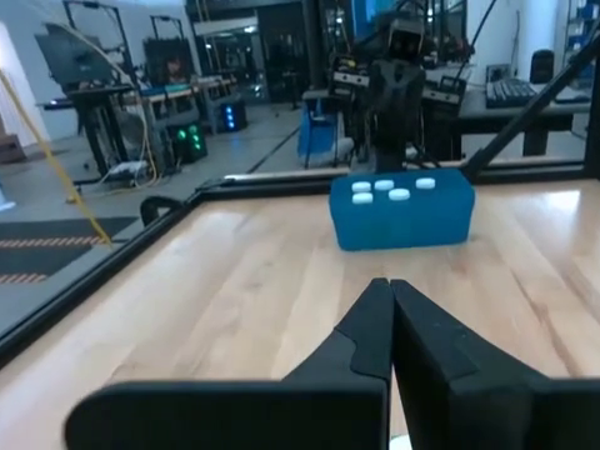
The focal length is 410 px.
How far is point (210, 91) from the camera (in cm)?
515.3
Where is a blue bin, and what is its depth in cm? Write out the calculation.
Pixel: (424, 220)
Edge pixels: (332, 214), (472, 205)
Size in the image = sqrt((472 - 332)^2 + (214 - 205)^2) = 140 px
Actual size: about 17.3 cm
Depth = focal length * actual size / size in the image = 410 * 17.3 / 140 = 50.7 cm
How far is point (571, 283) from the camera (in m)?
0.41
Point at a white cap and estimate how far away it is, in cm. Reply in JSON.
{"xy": [399, 194], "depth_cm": 52.2}
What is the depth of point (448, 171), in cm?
58.4
